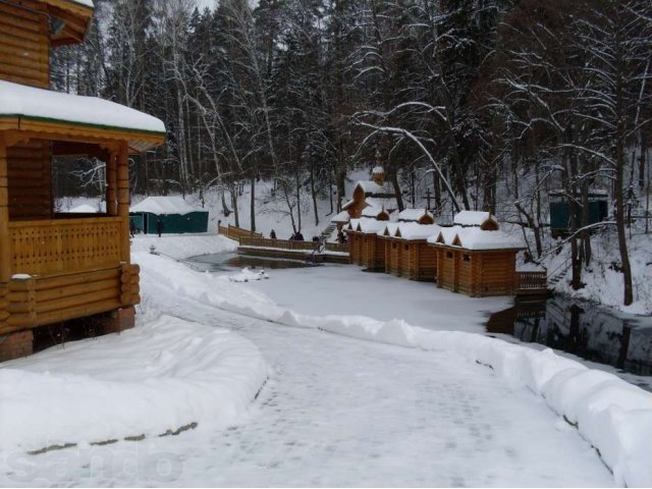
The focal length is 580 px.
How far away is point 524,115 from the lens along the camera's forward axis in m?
28.9

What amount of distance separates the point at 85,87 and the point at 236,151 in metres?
13.4

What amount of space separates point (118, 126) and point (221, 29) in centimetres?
4093

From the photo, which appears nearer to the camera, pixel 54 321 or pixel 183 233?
pixel 54 321

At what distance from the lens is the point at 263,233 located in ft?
150

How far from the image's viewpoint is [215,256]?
39062 millimetres

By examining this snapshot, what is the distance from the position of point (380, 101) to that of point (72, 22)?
26263mm

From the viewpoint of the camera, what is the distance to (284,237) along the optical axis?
4475 centimetres

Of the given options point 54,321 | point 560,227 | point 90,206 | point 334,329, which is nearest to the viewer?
point 54,321

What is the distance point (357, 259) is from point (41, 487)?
29788mm

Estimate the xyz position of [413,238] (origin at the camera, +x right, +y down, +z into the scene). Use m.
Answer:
(4.13, -0.27, 27.44)

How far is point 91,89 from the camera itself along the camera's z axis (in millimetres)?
46625

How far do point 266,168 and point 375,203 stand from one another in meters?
14.7

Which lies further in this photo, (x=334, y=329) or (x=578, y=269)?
(x=578, y=269)

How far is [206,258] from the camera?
1484 inches

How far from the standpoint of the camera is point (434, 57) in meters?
31.7

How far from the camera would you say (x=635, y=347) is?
621 inches

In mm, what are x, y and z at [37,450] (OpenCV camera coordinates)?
(-2792, 1994, 5598)

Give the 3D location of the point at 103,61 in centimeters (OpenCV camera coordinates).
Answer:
(-1635, -1343, 4253)

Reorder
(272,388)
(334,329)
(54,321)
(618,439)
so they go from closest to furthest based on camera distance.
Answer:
1. (618,439)
2. (272,388)
3. (54,321)
4. (334,329)

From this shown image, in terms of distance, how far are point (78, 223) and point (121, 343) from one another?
2244mm

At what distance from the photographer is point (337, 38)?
138ft

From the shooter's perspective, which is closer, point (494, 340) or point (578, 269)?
point (494, 340)
